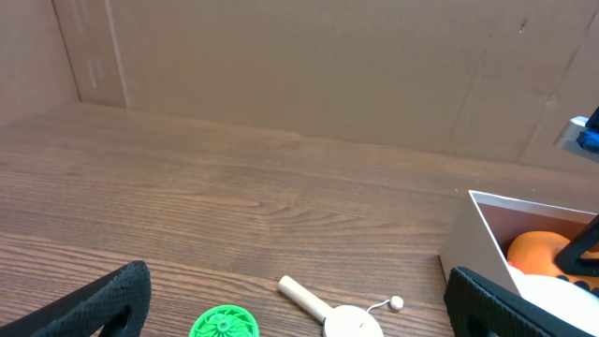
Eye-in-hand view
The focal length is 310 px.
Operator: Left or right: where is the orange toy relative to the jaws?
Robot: Right.
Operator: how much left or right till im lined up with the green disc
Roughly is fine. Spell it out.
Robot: Two inches left.
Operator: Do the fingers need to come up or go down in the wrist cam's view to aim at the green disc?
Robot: Down.
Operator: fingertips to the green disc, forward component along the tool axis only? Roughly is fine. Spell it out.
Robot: Three inches.
